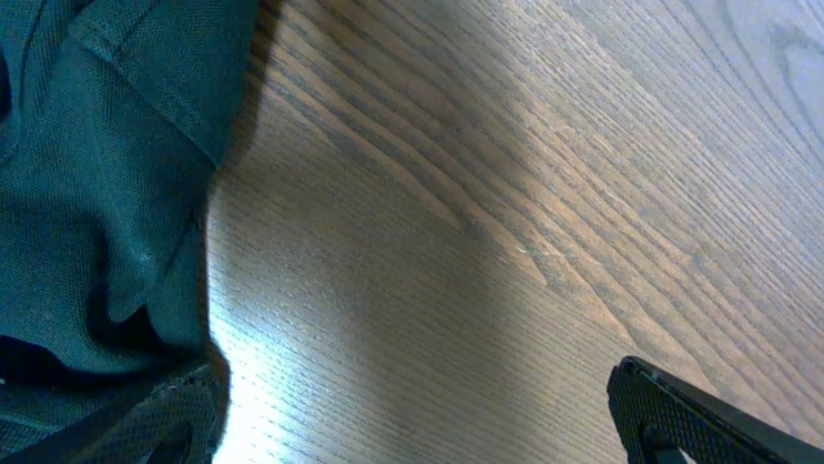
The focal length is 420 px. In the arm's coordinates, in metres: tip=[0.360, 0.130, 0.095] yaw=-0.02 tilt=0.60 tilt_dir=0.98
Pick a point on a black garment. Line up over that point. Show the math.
Black garment: at (121, 68)
Spot straight below the gripper: (334, 312)
Error right in the picture ~ -0.074 m
Error up in the picture ~ 0.084 m
Picture right, in the arm's axes = (cos(yaw), sin(yaw)) = (cos(-0.02), sin(-0.02)) = (1.000, -0.020)
Picture up, in the arm's axes = (-sin(yaw), cos(yaw)) = (0.020, 1.000)
Move = error right * picture right + error up * picture up = -0.074 * (1.000, -0.020) + 0.084 * (0.020, 1.000) = (-0.072, 0.085) m
Goal = tip + move = (0.360, 0.130) + (-0.072, 0.085) = (0.288, 0.215) m
Length of the move = sqrt((-0.072)**2 + 0.085**2) = 0.111 m
Already lined up (within 0.02 m)? 0.111 >= 0.02, so no
